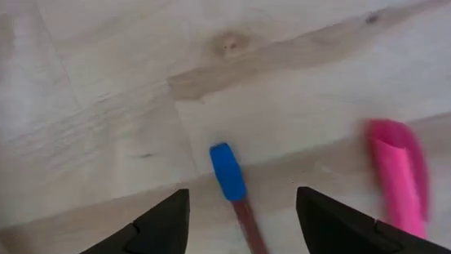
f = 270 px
Along the gripper's own axes, the pink pen at pixel (399, 171) is offset from the fingertips by 7.6 centimetres right, 0.4 centimetres up and 1.7 centimetres forward.
The side offset from the fingertips to the blue cap at pixel (227, 171) works out to 0.5 centimetres left.
For the fingertips to be even with the blue cap at pixel (227, 171), the arm must advance 2.8 centimetres.
